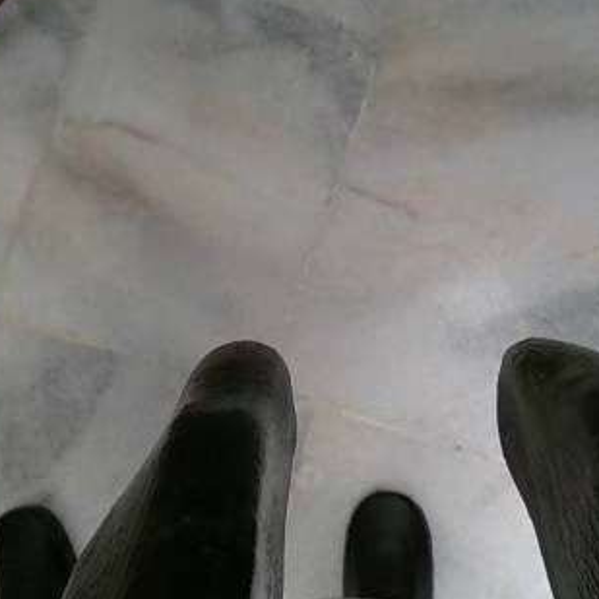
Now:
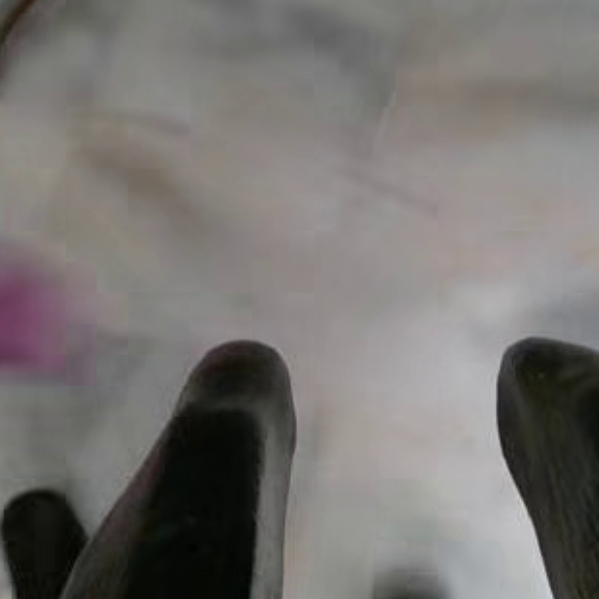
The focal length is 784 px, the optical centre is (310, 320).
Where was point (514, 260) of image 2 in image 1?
[496, 262]
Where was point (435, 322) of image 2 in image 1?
[416, 328]
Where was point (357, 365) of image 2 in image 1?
[338, 374]
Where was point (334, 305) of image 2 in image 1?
[312, 313]
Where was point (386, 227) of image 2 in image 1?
[364, 232]
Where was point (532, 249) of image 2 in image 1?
[513, 250]
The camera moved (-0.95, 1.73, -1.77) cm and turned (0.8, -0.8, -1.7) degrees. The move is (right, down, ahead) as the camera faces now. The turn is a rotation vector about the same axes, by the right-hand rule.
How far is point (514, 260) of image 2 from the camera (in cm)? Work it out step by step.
Match in image 1: (496, 262)
Lens distortion: small
Without the rotation = (496, 262) rotated by (-0.8, 0.8, 1.7) degrees = (509, 279)
Shift in y = 279 - 260 = 19 px
Pixels from centre = 279 - 320 = -41 px
Depth = (focal length × move down - pixels from centre × move ahead) / shift = (784 × 1.73 - (-41) × (-1.77)) / 19 = (1356.32 - 72.57) / 19 = 1283.75 / 19 = 67.6 cm
